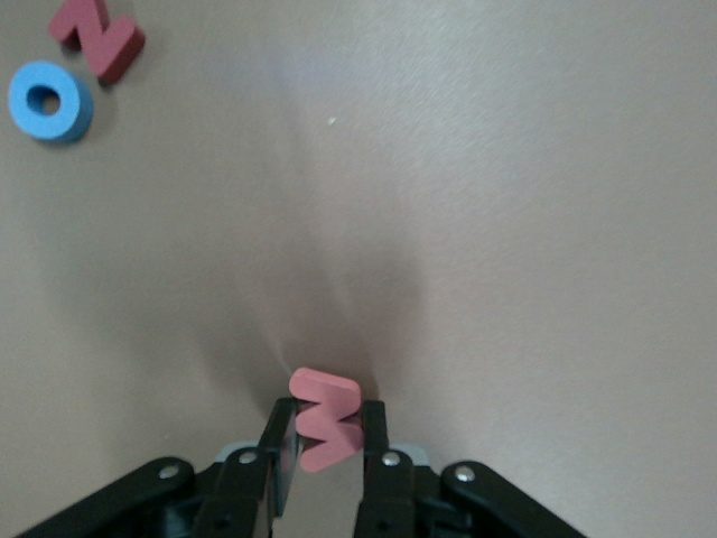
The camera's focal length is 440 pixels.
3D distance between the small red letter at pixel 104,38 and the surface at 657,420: 9 inches
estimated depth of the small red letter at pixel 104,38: 6 inches
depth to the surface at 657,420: 6 inches
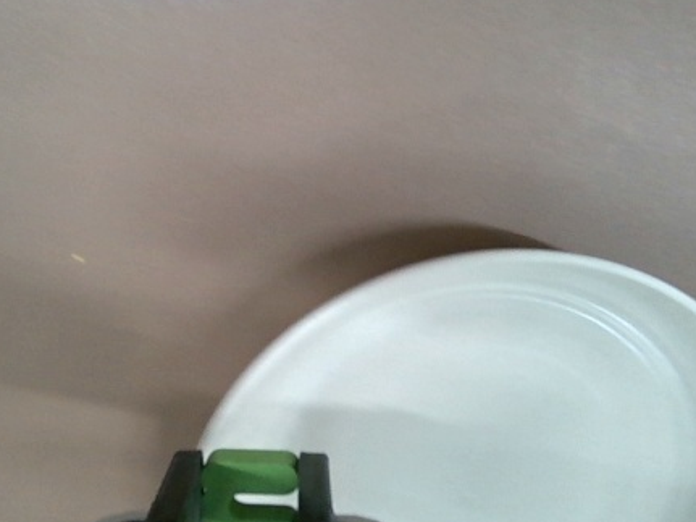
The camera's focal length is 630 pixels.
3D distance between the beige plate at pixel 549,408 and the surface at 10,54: 8 inches
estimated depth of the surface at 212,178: 8 inches
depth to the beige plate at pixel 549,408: 9 inches
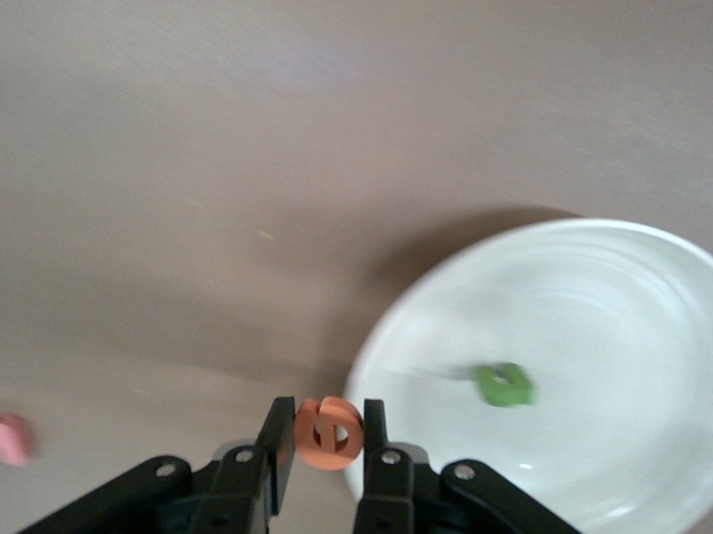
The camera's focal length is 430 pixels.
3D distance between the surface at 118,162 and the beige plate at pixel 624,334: 10 inches
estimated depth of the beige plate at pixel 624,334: 8 inches
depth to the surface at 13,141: 7 inches
